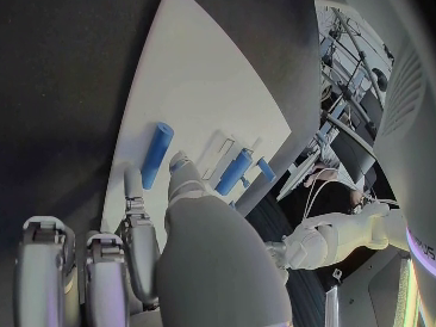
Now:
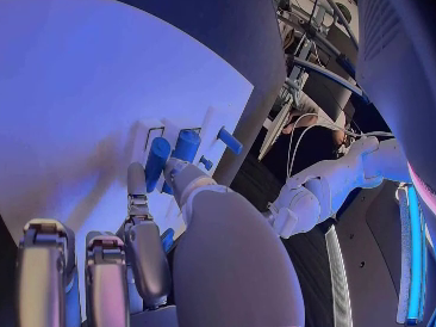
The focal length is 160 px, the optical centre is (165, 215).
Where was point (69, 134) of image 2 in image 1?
[184, 116]
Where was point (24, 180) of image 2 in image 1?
[145, 130]
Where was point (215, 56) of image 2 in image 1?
[272, 101]
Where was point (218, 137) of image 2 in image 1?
[257, 164]
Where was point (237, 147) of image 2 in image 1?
[270, 175]
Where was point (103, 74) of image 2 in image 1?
[216, 88]
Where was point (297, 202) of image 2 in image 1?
[308, 240]
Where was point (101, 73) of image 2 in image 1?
[215, 87]
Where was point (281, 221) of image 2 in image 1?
[292, 253]
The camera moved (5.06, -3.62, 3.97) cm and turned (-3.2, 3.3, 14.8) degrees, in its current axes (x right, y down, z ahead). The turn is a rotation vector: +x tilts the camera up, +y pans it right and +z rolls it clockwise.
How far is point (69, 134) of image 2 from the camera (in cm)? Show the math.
Same point in image 1: (184, 116)
Lens distortion: too large to triangulate
Estimated depth ~ 8.5 cm
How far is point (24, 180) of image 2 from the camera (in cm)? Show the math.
Same point in image 1: (145, 130)
Lens distortion: too large to triangulate
Estimated depth ~ 7.5 cm
